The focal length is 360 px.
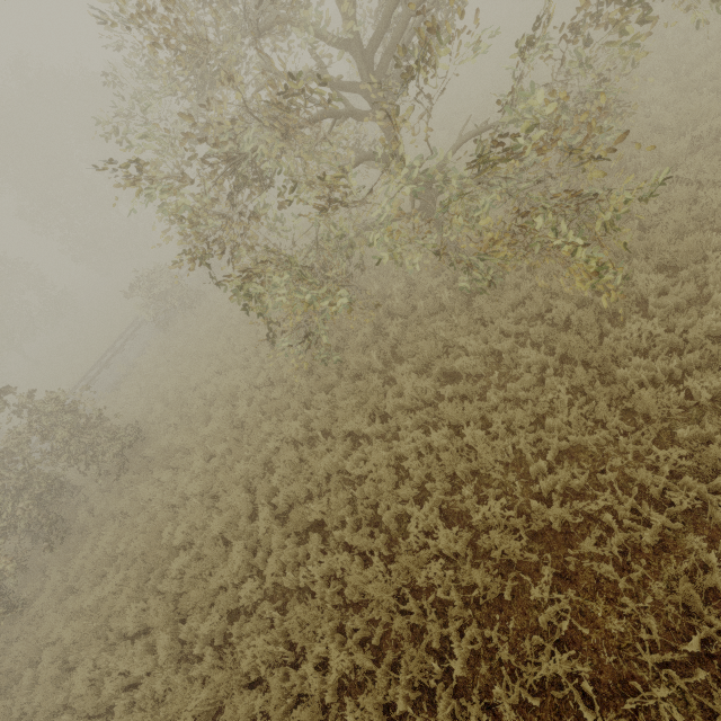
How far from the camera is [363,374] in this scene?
9.66 m

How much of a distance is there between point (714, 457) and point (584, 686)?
3353 millimetres

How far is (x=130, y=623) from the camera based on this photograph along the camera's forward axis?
322 inches

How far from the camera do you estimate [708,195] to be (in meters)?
7.09

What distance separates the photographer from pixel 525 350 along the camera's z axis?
24.1 ft

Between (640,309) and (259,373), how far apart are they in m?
10.1

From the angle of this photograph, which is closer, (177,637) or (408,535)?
(408,535)

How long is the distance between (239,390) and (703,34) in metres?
18.0

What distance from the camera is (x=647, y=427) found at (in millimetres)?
5766

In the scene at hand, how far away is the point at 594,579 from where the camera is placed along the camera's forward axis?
16.4ft

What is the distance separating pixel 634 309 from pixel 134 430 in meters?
15.9

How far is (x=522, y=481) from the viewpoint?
20.4 feet

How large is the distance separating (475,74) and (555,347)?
18.9 meters

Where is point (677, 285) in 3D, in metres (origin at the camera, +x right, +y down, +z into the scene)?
(5.79, -1.37, 6.58)

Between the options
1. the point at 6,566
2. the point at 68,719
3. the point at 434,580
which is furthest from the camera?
the point at 6,566

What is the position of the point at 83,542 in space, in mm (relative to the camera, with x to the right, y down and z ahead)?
(-8697, 5721, 11336)

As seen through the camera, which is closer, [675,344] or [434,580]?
[434,580]

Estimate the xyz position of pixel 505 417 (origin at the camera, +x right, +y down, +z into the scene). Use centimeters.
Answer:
(274, 108, 682)

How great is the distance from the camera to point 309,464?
825cm

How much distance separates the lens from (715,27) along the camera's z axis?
10430 millimetres

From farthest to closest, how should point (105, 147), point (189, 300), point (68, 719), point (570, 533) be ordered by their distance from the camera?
point (105, 147)
point (189, 300)
point (68, 719)
point (570, 533)

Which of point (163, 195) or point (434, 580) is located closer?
point (163, 195)
